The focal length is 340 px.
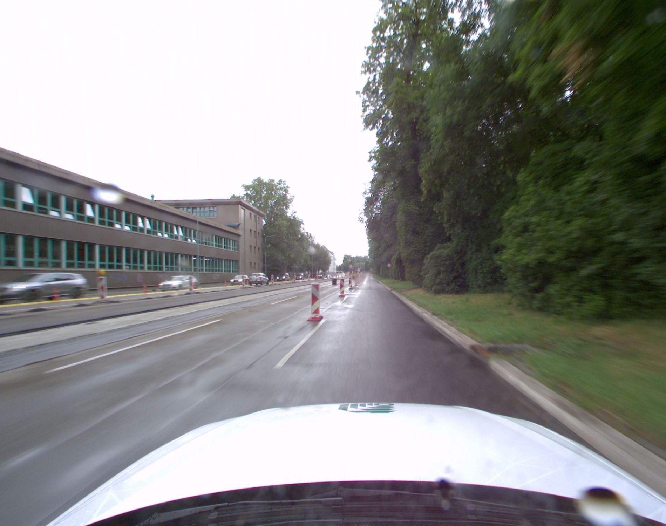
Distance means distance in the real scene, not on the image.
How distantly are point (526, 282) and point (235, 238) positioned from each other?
6410cm

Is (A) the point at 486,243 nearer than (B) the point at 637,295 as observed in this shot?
No

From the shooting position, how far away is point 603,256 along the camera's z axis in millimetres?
7848

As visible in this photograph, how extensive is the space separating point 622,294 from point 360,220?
132 ft

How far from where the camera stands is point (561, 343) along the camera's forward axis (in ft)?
16.7

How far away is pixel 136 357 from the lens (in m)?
6.14

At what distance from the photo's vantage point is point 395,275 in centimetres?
6297

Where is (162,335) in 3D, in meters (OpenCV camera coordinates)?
(-3.90, 1.66, 8.21)

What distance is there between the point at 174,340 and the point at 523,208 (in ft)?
33.3

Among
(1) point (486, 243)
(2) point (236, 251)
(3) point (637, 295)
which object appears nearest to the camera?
(3) point (637, 295)

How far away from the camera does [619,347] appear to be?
4692 mm

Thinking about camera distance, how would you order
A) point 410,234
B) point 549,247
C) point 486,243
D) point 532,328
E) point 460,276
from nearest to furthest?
point 532,328, point 549,247, point 486,243, point 460,276, point 410,234

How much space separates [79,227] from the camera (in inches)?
1314

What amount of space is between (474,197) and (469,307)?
7.42m

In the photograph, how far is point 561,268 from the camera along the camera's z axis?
29.8ft

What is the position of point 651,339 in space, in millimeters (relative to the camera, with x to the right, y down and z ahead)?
(5174, 1226, 5042)

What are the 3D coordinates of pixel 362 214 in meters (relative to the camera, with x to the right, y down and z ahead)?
(4.22, -6.41, 46.38)

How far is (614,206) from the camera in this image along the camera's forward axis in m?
7.88

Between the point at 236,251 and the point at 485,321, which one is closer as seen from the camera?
the point at 485,321

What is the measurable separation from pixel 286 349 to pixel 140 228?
4186cm

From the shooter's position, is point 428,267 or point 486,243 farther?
point 428,267

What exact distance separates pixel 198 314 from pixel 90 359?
6.79 metres

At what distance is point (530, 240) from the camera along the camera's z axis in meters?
9.77
